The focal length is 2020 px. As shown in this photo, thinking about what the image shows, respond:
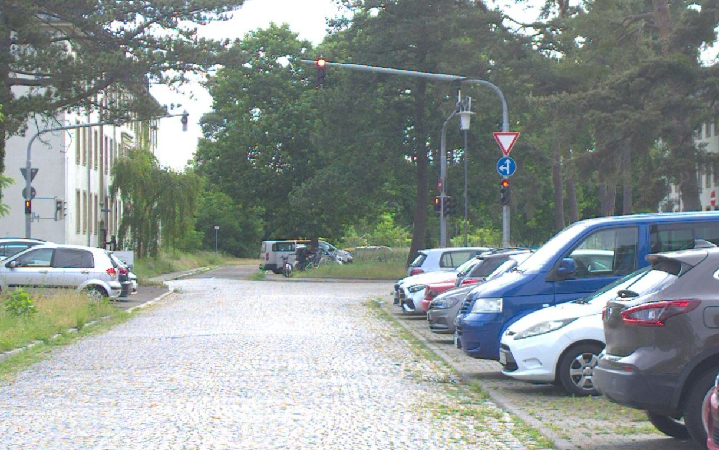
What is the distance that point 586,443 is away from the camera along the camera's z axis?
1651 centimetres

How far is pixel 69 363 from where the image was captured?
26554 mm

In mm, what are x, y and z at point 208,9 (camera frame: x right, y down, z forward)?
(-5033, -7154, 67578)

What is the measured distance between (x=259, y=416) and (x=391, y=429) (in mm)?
1411

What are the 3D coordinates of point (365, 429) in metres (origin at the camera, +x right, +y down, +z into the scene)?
(0.05, 1.68, 16.78)

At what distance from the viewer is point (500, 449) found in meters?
16.0

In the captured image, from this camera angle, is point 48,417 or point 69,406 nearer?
point 48,417

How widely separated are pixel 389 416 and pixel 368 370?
6.84 meters

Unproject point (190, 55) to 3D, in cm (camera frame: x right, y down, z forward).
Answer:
(-549, -547, 6557)

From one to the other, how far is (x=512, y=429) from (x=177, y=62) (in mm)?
49301

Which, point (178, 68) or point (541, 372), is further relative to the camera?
point (178, 68)

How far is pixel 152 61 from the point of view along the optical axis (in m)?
63.5

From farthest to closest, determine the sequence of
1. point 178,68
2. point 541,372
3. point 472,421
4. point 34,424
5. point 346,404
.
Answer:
point 178,68 > point 541,372 > point 346,404 > point 472,421 > point 34,424

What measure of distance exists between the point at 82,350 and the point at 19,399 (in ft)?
30.9

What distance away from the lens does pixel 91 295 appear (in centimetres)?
4392

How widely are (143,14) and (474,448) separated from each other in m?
54.3

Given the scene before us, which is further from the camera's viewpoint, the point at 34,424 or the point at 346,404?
the point at 346,404

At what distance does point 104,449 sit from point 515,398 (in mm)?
7265

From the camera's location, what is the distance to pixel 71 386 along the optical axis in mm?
21956

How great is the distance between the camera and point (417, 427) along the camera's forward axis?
56.8 ft

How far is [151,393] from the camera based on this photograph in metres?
20.8

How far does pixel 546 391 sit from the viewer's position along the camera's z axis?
2234 centimetres

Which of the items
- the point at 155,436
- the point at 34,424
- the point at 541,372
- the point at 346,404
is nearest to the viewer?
the point at 155,436
